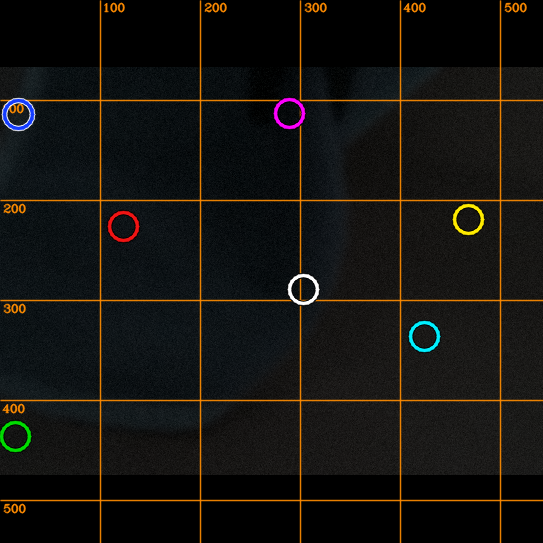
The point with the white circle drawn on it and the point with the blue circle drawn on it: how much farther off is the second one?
about 3.3 centimeters
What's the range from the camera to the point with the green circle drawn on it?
about 15.5 centimeters
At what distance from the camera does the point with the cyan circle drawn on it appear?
about 17.6 centimeters
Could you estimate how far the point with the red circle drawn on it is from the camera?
about 17.5 centimeters
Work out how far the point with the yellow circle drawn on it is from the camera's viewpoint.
about 19.3 centimeters
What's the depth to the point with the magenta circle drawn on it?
about 14.3 centimeters
